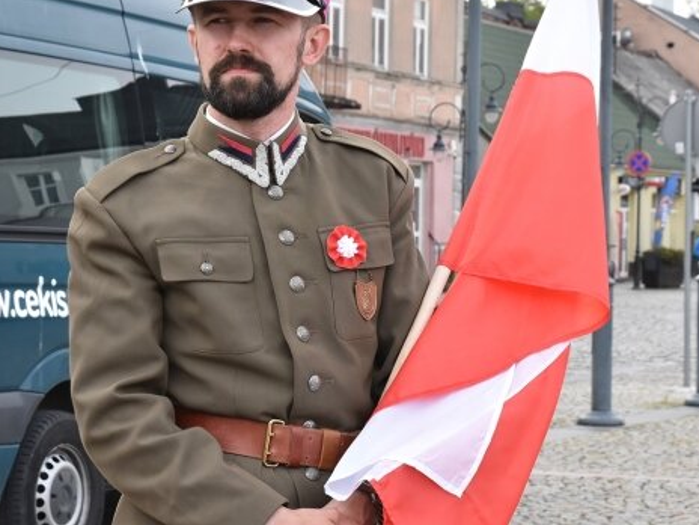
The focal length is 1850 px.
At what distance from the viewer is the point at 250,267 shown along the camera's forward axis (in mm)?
3065

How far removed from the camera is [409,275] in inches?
130

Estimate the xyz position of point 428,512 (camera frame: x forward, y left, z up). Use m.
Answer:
(3.06, -0.13, -0.41)

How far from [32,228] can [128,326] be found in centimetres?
507

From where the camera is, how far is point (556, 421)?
1507cm

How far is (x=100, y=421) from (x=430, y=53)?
109 feet

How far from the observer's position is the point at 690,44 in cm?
7170

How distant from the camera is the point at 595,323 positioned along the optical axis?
332cm

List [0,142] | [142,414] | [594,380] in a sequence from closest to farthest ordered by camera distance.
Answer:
[142,414], [0,142], [594,380]

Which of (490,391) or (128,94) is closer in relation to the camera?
(490,391)

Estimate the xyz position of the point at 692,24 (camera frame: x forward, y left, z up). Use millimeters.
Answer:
(77027, -14204, 9834)

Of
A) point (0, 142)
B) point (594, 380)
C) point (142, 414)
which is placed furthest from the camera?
point (594, 380)

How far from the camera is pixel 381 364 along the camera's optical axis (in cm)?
328

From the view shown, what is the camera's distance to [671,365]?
2170cm

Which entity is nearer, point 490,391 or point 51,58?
point 490,391

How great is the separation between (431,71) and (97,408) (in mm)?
33201

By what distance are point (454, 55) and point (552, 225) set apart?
1315 inches

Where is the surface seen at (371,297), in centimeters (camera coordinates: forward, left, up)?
(319, -4, -6)

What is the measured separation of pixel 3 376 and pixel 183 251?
15.6ft

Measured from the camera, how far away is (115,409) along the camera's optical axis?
292 centimetres

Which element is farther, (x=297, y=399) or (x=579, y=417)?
(x=579, y=417)

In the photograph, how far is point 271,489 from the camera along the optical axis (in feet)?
9.73

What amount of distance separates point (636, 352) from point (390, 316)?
21.1m
